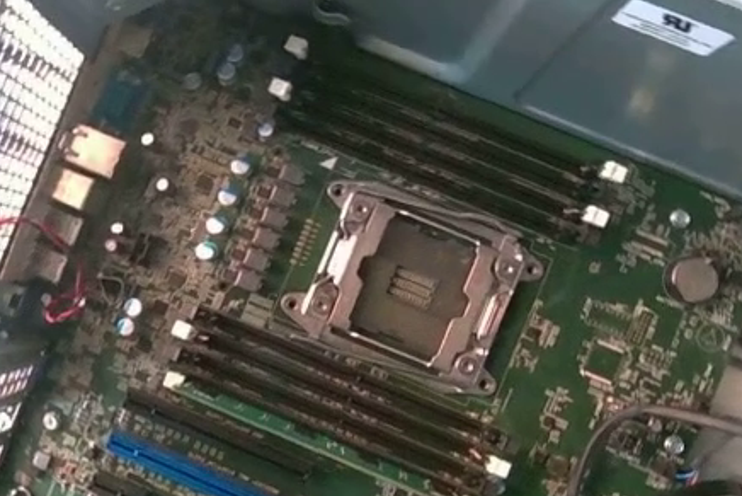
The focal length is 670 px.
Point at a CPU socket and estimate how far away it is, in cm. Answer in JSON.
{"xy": [417, 278], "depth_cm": 30.4}
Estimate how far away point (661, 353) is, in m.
0.299
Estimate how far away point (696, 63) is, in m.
0.208
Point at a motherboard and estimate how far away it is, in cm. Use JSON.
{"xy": [380, 292], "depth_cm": 30.4}
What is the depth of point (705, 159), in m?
0.275
